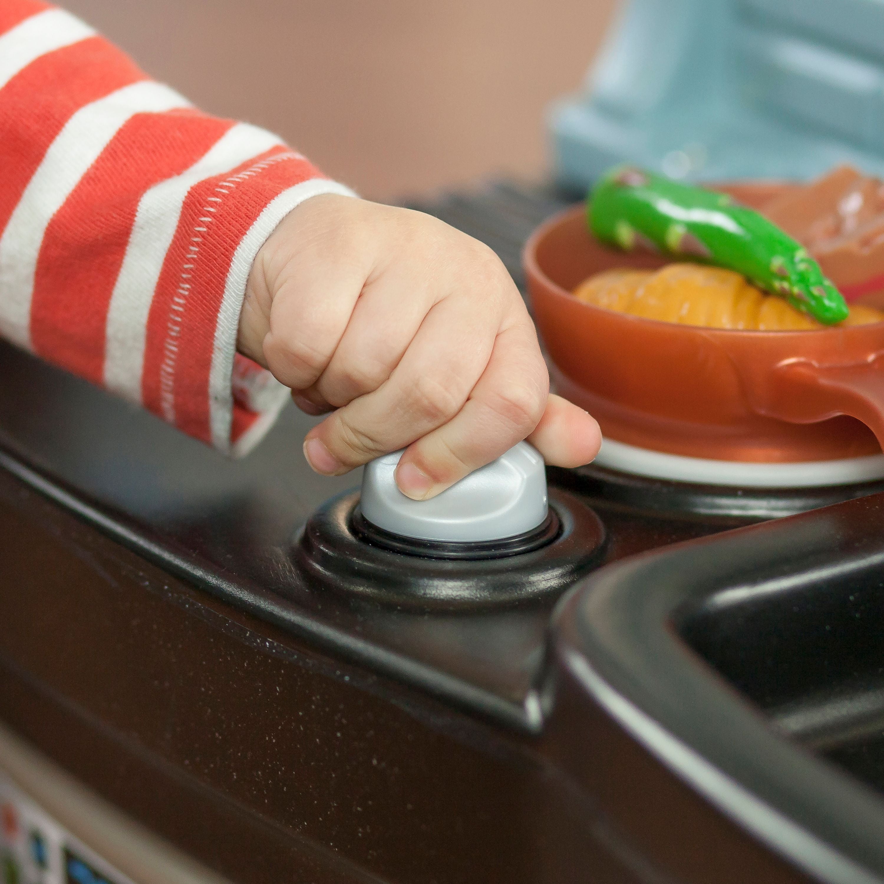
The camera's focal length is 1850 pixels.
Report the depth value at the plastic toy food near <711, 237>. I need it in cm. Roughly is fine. 45
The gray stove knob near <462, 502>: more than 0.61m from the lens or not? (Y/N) N.
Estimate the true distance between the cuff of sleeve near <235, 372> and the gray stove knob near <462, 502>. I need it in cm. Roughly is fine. 8
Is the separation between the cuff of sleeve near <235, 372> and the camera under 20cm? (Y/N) N.
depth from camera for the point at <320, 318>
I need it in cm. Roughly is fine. 38
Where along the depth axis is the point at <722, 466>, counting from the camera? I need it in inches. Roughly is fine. 17
